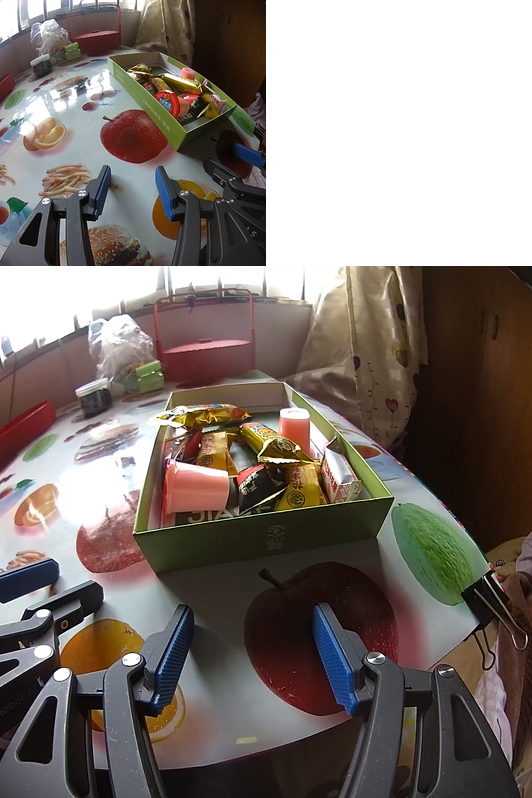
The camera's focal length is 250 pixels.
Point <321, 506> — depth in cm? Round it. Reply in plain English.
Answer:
Close to 13 cm.
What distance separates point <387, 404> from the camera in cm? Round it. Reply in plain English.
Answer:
57 cm from the camera.
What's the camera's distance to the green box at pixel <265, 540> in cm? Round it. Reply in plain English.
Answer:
That's 14 cm.
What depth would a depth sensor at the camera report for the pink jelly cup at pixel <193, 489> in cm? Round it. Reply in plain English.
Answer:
I'd estimate 15 cm.
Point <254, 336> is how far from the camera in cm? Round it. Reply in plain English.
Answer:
Looks like 47 cm.
